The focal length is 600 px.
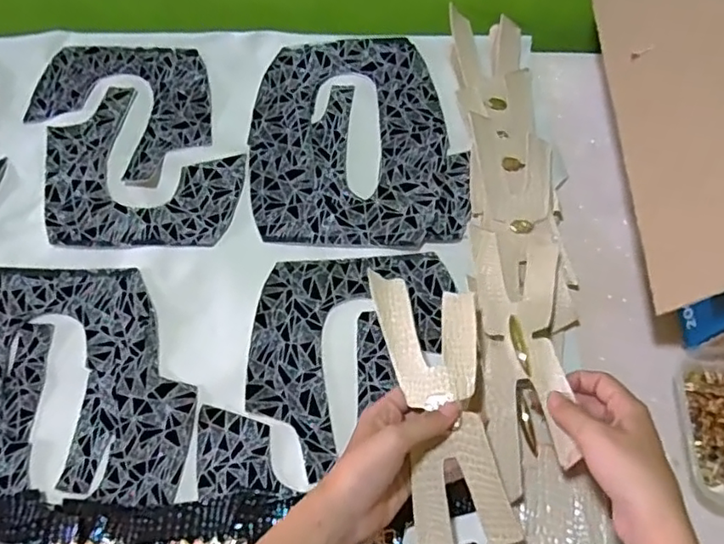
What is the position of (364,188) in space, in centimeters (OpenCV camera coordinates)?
(0.3, -7.9, 56.1)

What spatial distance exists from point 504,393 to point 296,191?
259mm

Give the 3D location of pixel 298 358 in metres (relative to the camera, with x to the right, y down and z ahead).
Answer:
(-0.053, 0.072, 0.498)

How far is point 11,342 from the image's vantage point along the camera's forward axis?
511 mm

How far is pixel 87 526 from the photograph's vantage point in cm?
45.9

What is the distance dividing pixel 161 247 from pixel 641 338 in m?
0.43

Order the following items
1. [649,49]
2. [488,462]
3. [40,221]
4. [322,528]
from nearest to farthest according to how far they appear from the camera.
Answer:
1. [322,528]
2. [488,462]
3. [649,49]
4. [40,221]

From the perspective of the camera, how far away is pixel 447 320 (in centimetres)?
46.3

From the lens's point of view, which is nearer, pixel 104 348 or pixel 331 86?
pixel 104 348

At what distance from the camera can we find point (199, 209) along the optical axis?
0.55m

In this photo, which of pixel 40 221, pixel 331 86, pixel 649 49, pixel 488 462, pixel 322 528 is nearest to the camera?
pixel 322 528

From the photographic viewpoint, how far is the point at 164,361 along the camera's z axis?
0.51m

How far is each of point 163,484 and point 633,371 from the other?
395 mm

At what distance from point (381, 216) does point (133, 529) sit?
1.073 ft

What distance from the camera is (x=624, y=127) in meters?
0.50

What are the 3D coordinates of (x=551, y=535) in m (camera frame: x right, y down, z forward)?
(0.143, 0.198, 0.450)

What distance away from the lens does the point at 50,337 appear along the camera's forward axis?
516 millimetres

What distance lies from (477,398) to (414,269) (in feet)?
0.40

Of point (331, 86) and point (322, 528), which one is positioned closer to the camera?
point (322, 528)

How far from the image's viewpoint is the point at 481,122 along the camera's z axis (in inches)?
22.66

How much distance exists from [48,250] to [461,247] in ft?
1.21

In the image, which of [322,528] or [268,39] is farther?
[268,39]

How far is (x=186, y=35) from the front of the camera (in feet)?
2.09
